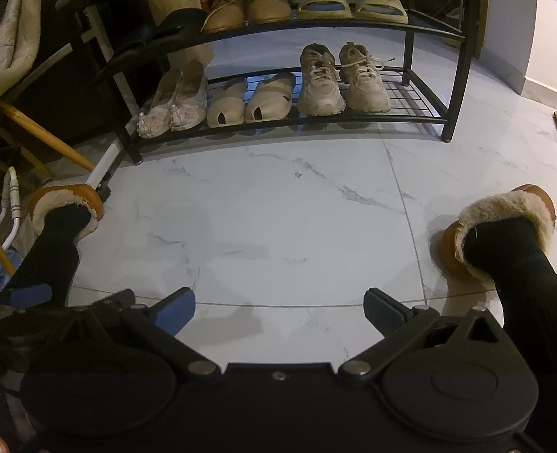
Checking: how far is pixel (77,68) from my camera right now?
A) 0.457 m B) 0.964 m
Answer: A
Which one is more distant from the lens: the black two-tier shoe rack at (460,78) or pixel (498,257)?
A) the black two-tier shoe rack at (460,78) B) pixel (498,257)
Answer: A
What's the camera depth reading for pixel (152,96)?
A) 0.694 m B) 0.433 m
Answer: A
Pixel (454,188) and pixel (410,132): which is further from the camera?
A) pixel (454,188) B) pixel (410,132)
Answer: B
